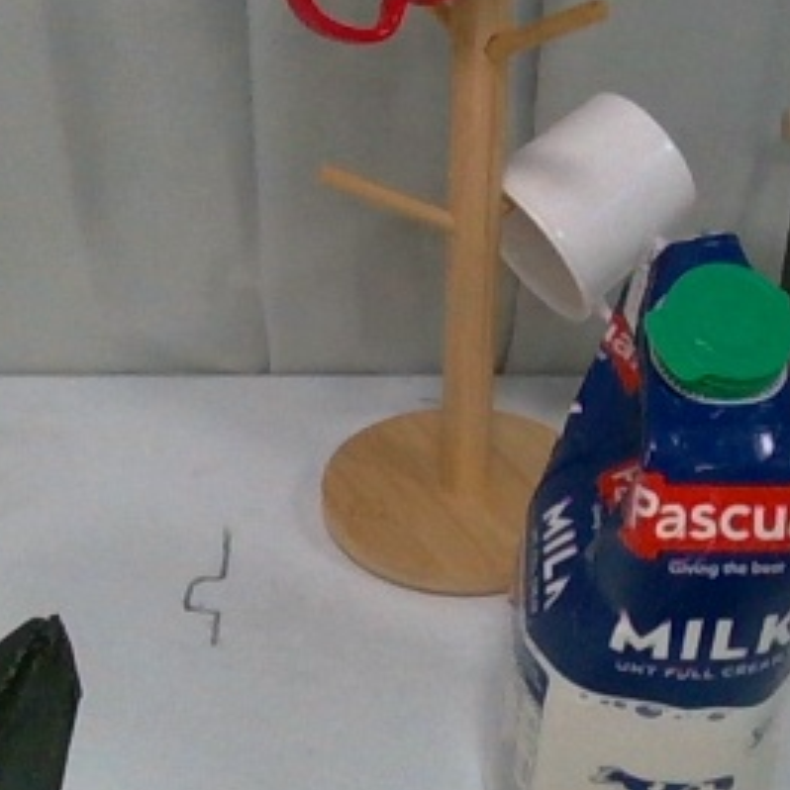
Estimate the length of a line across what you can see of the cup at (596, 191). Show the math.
True size ≈ 8.2 cm
Edges: (514, 273), (659, 129)
Size in pixels = √((659 − 514)² + (273 − 129)²) = 204 px
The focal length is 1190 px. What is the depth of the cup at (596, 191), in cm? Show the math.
Depth = focal length × true size / size in pixels = 1190 × 8.2 / 204 = 47.8 cm
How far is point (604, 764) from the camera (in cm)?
30.6
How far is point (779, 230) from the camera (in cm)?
58.0
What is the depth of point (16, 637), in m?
0.094
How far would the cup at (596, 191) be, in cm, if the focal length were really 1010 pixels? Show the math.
Depth = focal length × true size / size in pixels = 1010 × 8.2 / 204 = 40.6 cm
